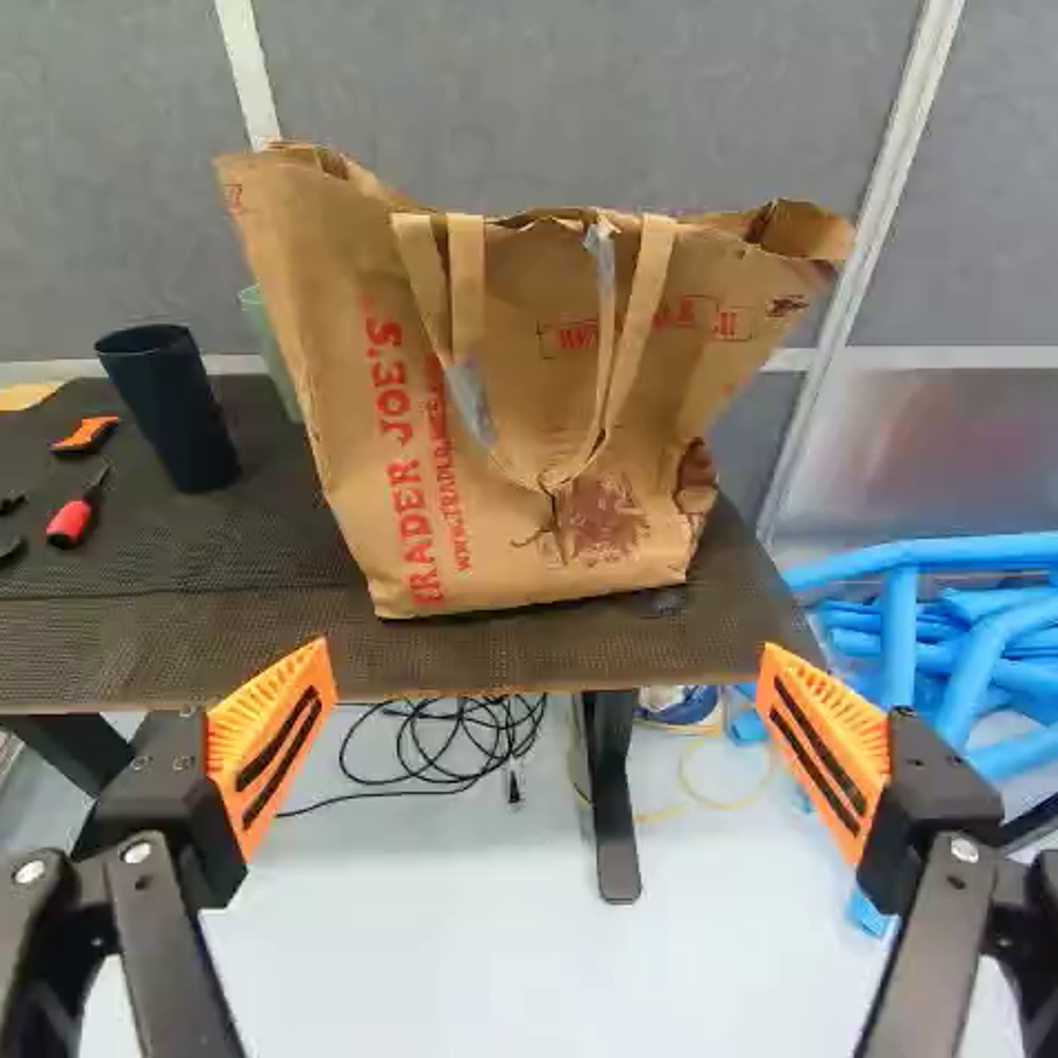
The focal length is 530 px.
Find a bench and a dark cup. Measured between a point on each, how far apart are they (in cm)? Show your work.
Bench: at (16, 659), depth: about 43.0 cm
Dark cup: at (171, 411), depth: about 54.4 cm
Difference across the image: about 23.9 cm
Depth difference = 54.4 - 43.0 = 11.4 cm
Straight-line distance = sqrt(difference across the image^2 + depth difference^2) = sqrt(23.9^2 + 11.4^2) = 26.5 cm
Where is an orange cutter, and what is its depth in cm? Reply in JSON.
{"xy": [87, 435], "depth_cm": 68.0}
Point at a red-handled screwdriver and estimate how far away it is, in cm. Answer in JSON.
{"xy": [76, 517], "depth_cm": 54.4}
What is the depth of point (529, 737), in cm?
106.7
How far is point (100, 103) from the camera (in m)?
0.655
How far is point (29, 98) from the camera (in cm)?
64.6
